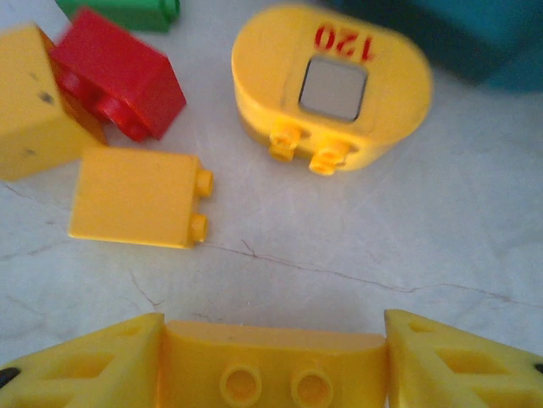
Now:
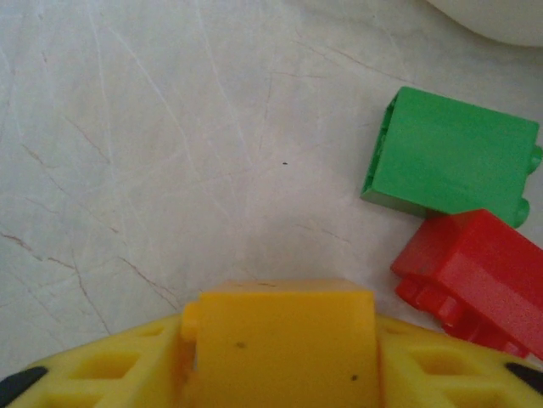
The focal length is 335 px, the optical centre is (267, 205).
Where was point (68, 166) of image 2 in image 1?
out of view
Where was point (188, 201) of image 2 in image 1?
out of view
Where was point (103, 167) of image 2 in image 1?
out of view
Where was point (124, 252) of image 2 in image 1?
out of view
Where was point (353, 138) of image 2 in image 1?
out of view
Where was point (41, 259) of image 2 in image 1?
out of view
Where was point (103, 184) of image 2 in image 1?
out of view
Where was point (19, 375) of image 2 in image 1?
on the gripper
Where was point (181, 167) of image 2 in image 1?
out of view
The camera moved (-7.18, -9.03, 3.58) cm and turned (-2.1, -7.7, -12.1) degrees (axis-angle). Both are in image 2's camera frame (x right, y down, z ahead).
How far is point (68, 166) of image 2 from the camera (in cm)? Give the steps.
Match in image 1: out of view, so can't triangulate
Estimated depth ≈ 11.1 cm
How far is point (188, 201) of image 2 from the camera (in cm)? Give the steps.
Match in image 1: out of view, so can't triangulate
Estimated depth ≈ 10.7 cm
